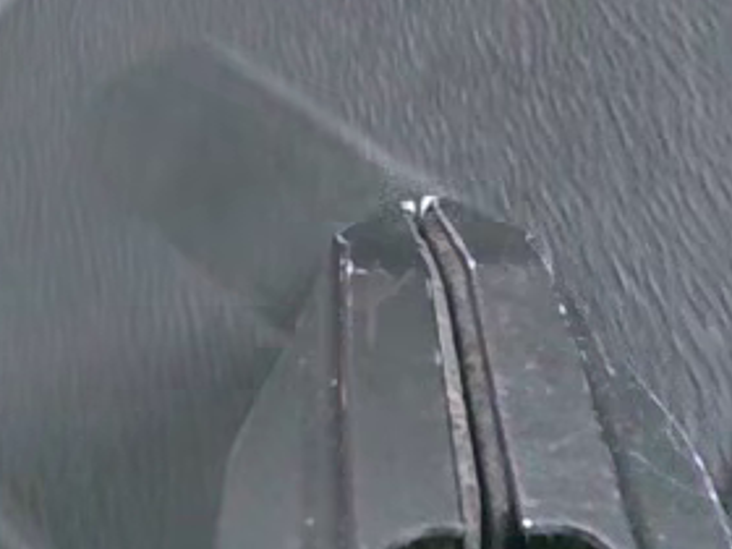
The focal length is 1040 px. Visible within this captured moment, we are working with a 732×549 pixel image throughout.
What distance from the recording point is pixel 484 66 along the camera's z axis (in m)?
0.120

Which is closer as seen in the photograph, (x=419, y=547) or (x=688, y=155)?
(x=419, y=547)

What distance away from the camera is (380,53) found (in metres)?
0.124

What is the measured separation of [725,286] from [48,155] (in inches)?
3.19

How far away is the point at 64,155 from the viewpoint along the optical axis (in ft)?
0.418

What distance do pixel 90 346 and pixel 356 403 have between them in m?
0.057

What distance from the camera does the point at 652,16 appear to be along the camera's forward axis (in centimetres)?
11.9

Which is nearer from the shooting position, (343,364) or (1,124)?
(343,364)

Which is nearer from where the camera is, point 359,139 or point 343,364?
point 343,364

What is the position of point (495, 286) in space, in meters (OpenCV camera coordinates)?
(0.010, 0.001, 0.084)

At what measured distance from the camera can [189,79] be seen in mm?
128

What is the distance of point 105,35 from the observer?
134mm

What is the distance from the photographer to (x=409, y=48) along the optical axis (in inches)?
4.85

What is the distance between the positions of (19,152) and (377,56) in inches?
1.85

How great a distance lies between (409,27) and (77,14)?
0.152ft

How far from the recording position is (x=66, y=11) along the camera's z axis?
0.450ft

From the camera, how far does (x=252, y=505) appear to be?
0.064m

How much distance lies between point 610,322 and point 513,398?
0.038 meters

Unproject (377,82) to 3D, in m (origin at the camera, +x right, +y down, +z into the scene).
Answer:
(0.001, -0.023, 0.122)

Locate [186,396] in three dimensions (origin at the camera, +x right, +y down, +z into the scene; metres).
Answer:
(-0.019, 0.013, 0.109)

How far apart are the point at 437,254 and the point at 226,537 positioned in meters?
0.037
